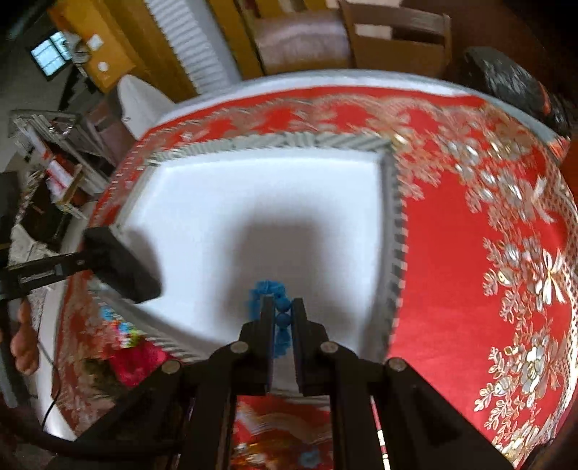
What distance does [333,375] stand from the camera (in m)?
0.067

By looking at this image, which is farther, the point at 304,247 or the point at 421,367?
the point at 304,247

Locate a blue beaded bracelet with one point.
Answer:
(265, 289)

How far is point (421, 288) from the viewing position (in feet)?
0.494

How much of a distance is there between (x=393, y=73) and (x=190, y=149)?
41.9 centimetres

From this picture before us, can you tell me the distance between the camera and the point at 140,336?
0.637 ft

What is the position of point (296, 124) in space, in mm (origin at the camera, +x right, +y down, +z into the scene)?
(25, -172, 276)

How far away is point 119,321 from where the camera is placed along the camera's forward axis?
210 millimetres

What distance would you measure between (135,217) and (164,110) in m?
0.746

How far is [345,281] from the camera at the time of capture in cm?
16.9

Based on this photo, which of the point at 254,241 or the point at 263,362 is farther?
the point at 254,241

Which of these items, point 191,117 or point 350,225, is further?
point 191,117

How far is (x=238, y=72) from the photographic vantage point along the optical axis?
0.876 m

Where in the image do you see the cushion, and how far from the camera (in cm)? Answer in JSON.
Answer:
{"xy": [120, 267], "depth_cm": 17.5}

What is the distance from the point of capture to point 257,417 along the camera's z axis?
140mm

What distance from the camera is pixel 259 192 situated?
0.759 feet

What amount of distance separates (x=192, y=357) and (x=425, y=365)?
0.610 ft

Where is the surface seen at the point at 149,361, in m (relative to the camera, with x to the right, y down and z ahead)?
(-0.122, 0.107, 0.162)

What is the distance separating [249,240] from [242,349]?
0.139m
